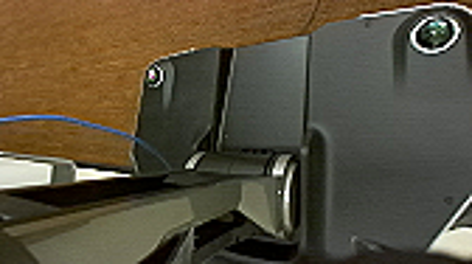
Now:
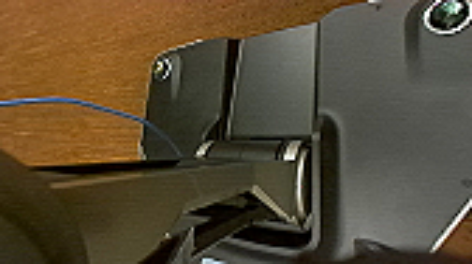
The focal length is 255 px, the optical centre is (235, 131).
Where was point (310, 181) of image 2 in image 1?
[298, 194]
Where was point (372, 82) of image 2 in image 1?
[360, 98]
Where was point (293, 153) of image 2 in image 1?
[282, 167]
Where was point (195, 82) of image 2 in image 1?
[187, 92]
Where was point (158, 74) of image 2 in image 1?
[150, 82]
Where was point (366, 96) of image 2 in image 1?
[354, 112]
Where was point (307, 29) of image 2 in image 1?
[299, 41]
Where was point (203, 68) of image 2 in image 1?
[196, 78]
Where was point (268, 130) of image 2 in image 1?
[258, 141]
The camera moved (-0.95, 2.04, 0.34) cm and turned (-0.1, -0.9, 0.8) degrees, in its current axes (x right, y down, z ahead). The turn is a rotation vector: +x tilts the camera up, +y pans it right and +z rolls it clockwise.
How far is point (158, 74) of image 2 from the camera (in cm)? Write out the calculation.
Same point in image 1: (150, 82)
Lens distortion: small
With the camera's turn undone = (150, 82) rotated by (0.1, 0.9, -0.8) degrees = (154, 83)
Parallax in y = 83 − 74 = 9 px, too small to triangulate
Depth ≈ 60.9 cm
